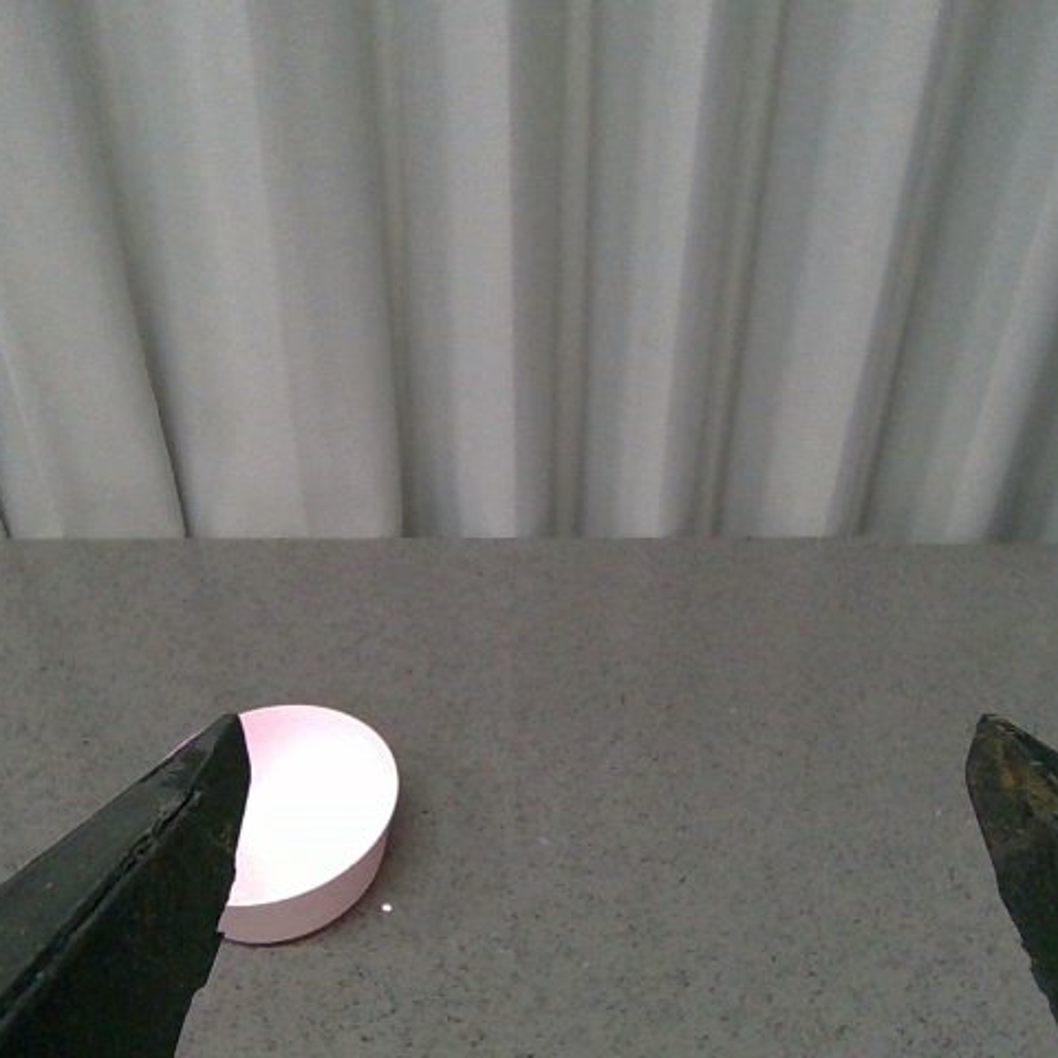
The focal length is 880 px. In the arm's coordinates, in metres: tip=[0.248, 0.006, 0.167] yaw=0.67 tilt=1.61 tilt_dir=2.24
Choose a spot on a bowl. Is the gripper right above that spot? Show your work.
Bowl: pixel (325, 781)
Going straight down, the gripper lands: below the picture
Gap right in the picture: about -0.118 m
Gap up in the picture: about 0.277 m
Picture right, in the arm's axes = (cos(yaw), sin(yaw)) = (cos(0.67), sin(0.67)) = (0.784, 0.621)
Picture up, in the arm's axes = (-sin(yaw), cos(yaw)) = (-0.621, 0.784)
Move = gap right * picture right + gap up * picture up = -0.118 * (0.784, 0.621) + 0.277 * (-0.621, 0.784) = (-0.265, 0.144) m
Target = tip + move = (0.248, 0.006) + (-0.265, 0.144) = (-0.017, 0.150) m
Length of the move = sqrt((-0.265)^2 + 0.144^2) = 0.302 m
Lined up (within 0.02 m)? 0.302 >= 0.02, so no
